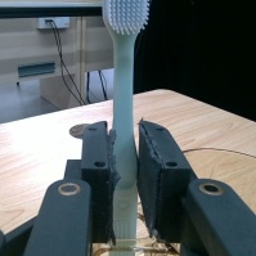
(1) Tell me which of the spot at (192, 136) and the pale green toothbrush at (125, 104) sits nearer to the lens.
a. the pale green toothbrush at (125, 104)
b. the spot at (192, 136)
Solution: a.
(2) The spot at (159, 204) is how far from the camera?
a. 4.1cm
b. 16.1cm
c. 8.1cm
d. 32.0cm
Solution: c.
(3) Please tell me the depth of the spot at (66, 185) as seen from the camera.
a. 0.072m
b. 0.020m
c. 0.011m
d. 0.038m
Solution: a.
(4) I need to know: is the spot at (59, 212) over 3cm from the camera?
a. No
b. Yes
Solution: b.
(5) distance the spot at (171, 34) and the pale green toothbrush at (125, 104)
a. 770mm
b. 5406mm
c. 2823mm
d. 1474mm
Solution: d.
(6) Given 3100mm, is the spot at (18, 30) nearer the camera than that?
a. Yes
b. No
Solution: a.
